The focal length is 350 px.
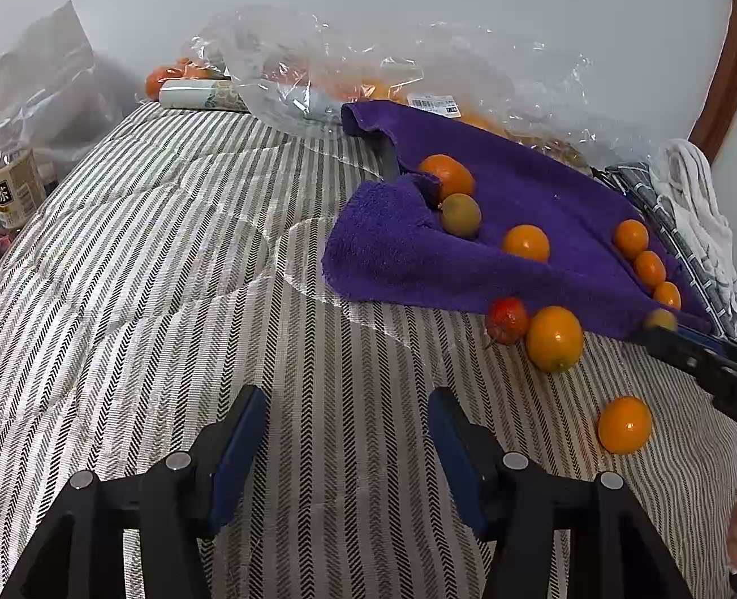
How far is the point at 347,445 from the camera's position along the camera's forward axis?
0.386 feet

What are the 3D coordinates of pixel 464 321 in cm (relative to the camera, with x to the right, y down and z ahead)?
(5.0, 1.1, 17.4)

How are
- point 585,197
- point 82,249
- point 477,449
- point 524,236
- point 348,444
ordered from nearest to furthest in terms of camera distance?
point 477,449 → point 348,444 → point 82,249 → point 524,236 → point 585,197

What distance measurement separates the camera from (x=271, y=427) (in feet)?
0.377

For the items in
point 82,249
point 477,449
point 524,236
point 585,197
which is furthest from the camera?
point 585,197

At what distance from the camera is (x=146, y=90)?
10.39 inches

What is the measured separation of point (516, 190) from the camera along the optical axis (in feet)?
0.975

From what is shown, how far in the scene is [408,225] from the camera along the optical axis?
5.75 inches

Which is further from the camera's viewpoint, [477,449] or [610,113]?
[610,113]

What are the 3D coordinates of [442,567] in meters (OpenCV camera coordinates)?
(0.027, 0.092, 0.092)

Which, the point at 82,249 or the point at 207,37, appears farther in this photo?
the point at 207,37

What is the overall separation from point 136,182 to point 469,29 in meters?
0.410

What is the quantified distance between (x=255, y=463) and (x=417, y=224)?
11.4cm

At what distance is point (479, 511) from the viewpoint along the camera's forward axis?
6.1 centimetres

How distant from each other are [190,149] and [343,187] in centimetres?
12.4

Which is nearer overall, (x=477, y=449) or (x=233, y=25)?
(x=477, y=449)

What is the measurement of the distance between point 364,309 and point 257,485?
0.301 feet

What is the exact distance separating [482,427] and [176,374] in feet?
0.356

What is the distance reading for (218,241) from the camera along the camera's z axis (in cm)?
16.8

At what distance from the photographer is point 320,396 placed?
5.05 inches

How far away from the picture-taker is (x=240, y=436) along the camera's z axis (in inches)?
3.38

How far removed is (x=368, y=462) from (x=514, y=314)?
10.1cm

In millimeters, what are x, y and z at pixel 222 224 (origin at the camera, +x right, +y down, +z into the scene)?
(-81, -42, 178)
